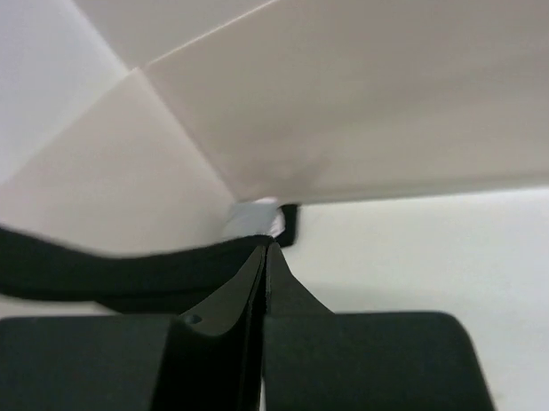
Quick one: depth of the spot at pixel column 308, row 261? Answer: 0.903 metres
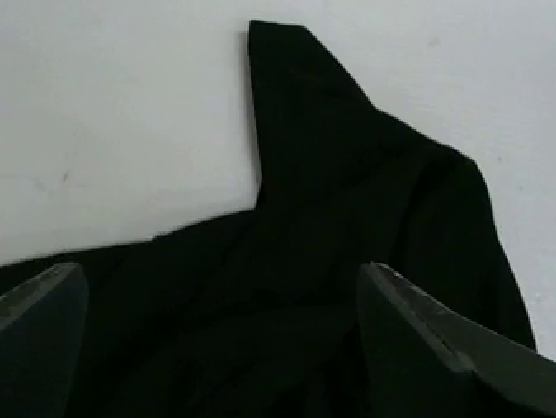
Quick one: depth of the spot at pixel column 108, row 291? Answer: 0.253 metres
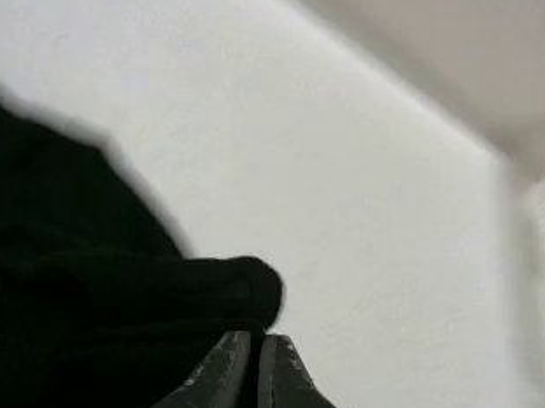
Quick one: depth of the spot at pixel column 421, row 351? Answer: 0.549 metres
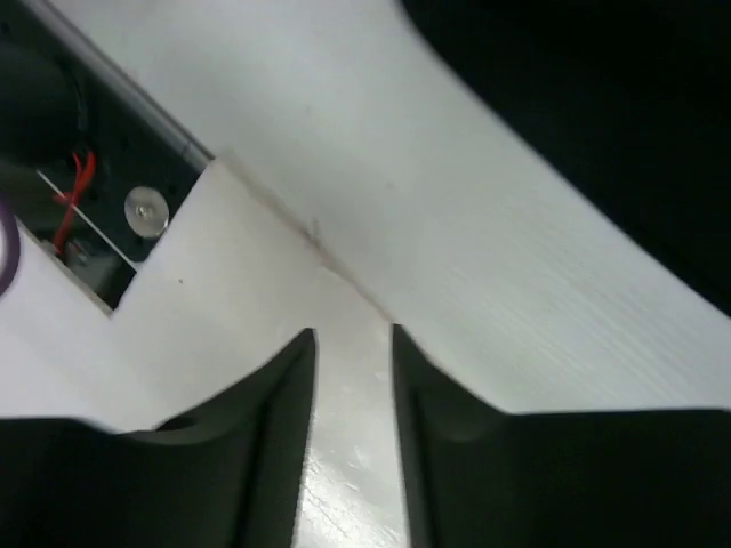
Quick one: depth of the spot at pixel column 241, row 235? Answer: 0.243 metres
